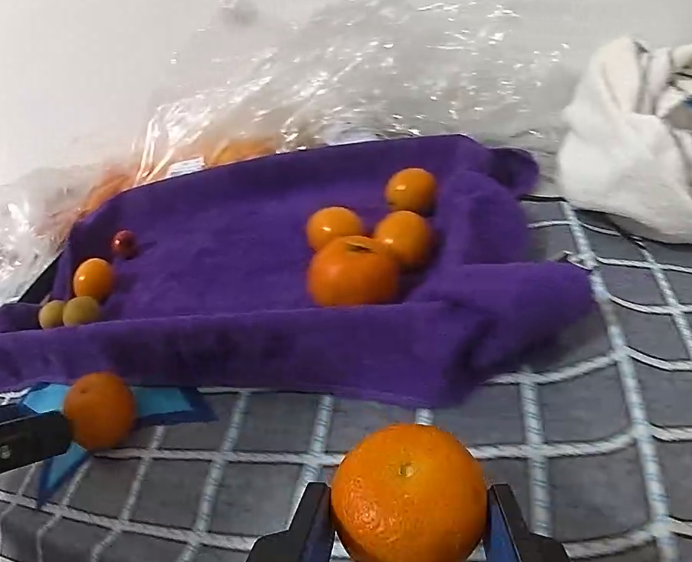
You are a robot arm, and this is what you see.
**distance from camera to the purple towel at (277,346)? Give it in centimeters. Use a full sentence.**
The photo places the purple towel at (277,346) at a depth of 20.1 cm.

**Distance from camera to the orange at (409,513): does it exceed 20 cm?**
no

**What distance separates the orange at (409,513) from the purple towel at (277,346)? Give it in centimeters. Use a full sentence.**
The distance of the orange at (409,513) from the purple towel at (277,346) is about 11.9 cm.

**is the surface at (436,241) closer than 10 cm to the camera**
no

